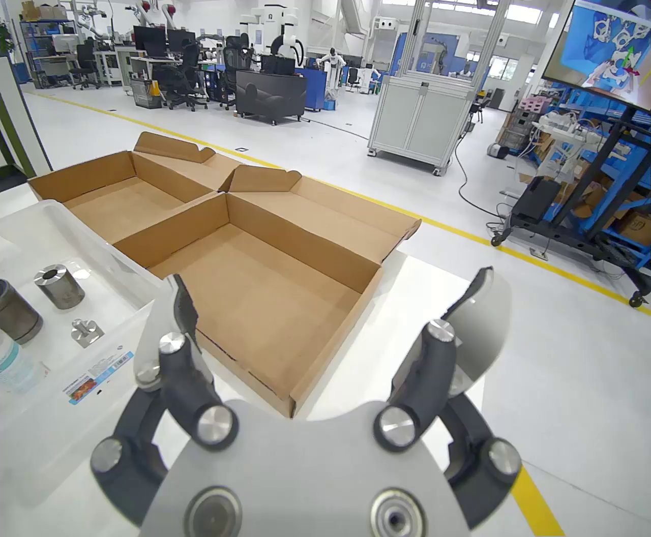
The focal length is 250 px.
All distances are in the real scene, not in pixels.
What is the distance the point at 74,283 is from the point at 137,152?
1.275ft

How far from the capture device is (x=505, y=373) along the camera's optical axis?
0.981 m

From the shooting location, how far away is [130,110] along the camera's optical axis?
11.326 feet

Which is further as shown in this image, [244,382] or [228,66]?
[228,66]

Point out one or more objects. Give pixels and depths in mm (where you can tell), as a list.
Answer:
- bored steel cylinder (58, 286): 303 mm
- small silver stud (86, 331): 261 mm
- darker cylinder (15, 311)
- tray (76, 223): 312 mm

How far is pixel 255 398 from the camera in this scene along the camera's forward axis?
269mm

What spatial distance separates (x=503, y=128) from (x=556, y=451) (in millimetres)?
4791

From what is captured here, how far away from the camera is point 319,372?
0.243 metres

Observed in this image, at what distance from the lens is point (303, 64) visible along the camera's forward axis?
426.9cm

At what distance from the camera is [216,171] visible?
26.91 inches

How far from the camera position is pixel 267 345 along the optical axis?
1.052 feet

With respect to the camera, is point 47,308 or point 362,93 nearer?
point 47,308

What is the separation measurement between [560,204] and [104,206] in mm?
2570

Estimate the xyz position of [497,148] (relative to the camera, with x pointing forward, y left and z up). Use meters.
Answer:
(3.520, -2.785, 1.704)

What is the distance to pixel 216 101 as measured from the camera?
4516 millimetres

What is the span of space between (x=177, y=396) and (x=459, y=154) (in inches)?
172.25

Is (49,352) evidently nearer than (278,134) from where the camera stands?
Yes

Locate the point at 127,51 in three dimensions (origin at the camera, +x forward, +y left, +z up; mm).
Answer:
(3698, 3087, 3454)
